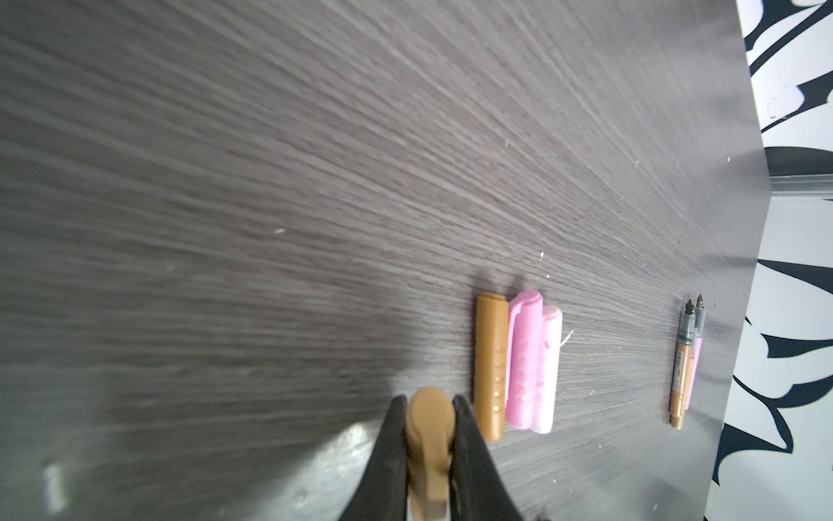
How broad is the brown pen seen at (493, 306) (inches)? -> Measured across, the brown pen seen at (493, 306) comes to 0.5 inches.
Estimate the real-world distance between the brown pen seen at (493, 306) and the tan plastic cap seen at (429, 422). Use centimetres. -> The segment joining the brown pen seen at (493, 306) and the tan plastic cap seen at (429, 422) has a length of 5.1 centimetres.
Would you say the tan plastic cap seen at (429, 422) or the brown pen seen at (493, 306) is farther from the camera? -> Between the tan plastic cap seen at (429, 422) and the brown pen seen at (493, 306), the one lying at greater depth is the brown pen.
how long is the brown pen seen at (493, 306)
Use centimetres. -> Based on the photo, the length of the brown pen seen at (493, 306) is estimated at 5.8 centimetres.
